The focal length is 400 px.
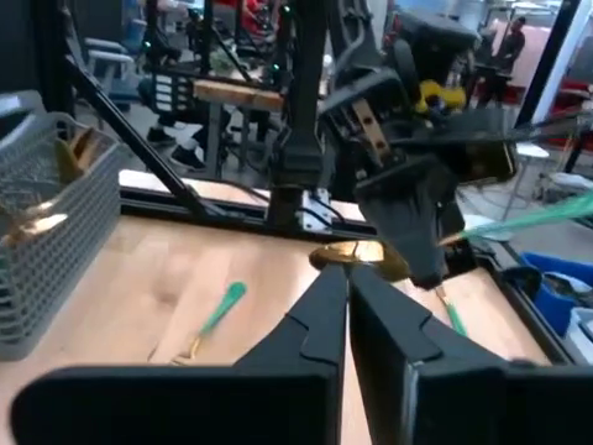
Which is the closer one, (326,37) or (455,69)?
(455,69)

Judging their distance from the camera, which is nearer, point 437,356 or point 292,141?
point 437,356

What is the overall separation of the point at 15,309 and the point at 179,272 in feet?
0.71

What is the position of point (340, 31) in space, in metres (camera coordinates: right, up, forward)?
(0.049, 0.212, 0.441)

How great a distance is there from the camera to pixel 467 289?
62.9cm

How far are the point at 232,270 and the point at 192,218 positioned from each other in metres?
0.15

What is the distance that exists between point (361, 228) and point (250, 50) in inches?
64.90

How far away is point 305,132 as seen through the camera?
611mm

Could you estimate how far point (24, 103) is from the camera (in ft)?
1.63

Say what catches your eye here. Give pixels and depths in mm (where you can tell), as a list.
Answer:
- fork (224, 303): 522 mm
- held spoon (557, 210)

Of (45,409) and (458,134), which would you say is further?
(458,134)

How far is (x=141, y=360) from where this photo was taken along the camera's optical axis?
1.382 feet

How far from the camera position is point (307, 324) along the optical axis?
0.07 m

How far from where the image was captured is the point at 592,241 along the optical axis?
3000 millimetres

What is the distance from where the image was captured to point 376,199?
27.2 centimetres

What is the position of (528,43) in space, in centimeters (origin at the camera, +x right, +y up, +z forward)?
(232.2, 178.9, 389.7)

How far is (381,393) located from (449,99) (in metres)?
0.26

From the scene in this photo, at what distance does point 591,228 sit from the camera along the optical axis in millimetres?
3269
